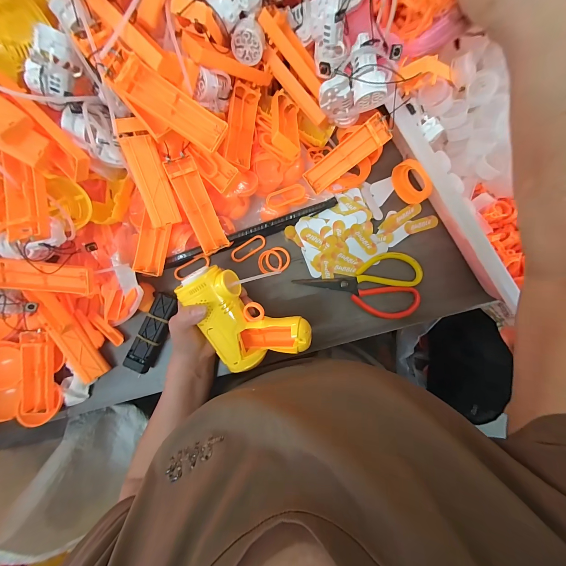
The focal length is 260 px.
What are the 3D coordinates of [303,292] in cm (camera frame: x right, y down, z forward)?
(2.9, 1.4, 37.6)

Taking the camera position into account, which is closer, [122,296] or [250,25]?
[250,25]

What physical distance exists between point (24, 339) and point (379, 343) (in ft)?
1.79

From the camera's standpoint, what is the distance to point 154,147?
0.28m

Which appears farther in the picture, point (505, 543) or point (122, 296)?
point (122, 296)

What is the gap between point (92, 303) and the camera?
0.38m

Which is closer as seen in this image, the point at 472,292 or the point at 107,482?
the point at 472,292

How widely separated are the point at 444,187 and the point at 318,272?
0.18 meters

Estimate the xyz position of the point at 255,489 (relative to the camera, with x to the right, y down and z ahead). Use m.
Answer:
(-0.021, 0.154, 0.195)

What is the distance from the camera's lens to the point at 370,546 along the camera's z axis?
149 mm

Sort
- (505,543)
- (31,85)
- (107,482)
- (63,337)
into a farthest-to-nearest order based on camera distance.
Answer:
1. (107,482)
2. (63,337)
3. (31,85)
4. (505,543)

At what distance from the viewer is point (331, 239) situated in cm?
36.8

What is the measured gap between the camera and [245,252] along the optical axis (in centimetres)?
38.0

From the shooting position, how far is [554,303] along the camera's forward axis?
0.20 m

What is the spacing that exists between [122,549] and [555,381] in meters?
0.33

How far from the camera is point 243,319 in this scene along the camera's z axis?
1.004ft

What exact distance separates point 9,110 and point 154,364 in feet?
1.04

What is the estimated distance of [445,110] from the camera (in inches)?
12.30

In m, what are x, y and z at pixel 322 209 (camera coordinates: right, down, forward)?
(0.055, -0.102, 0.361)

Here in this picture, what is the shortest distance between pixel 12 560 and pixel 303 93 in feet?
2.14

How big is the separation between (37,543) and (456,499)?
1.635 feet

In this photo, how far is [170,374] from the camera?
33.0 cm

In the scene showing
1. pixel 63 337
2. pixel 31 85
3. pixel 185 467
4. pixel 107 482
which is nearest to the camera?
pixel 185 467
